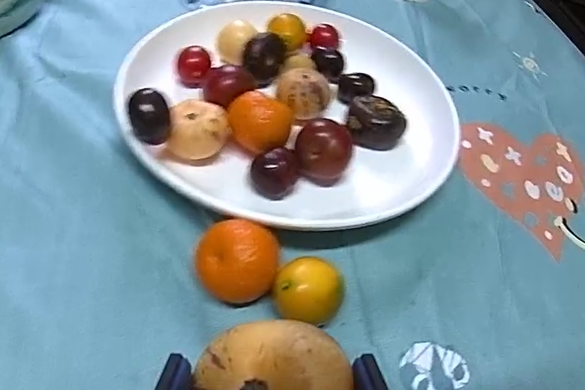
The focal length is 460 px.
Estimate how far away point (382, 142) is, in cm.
31.8
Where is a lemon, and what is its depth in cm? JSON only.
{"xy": [308, 287], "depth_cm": 23.4}
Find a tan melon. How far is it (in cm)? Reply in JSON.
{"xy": [275, 381], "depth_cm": 11.1}
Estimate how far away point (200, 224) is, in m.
0.280
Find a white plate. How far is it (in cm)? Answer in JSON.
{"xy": [379, 186], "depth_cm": 30.8}
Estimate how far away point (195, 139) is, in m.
0.277
